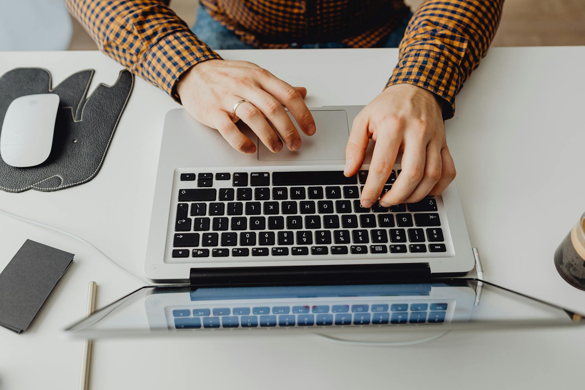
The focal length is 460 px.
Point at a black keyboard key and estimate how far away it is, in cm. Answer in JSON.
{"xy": [312, 178], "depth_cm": 48.9}
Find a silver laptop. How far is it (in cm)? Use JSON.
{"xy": [289, 213], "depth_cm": 46.8}
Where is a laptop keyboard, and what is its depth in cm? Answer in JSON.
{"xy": [296, 217], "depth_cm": 46.6}
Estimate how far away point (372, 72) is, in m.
0.601
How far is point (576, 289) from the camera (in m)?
0.450
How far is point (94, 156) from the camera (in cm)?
52.6
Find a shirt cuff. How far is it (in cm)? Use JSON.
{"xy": [174, 59], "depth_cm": 56.3}
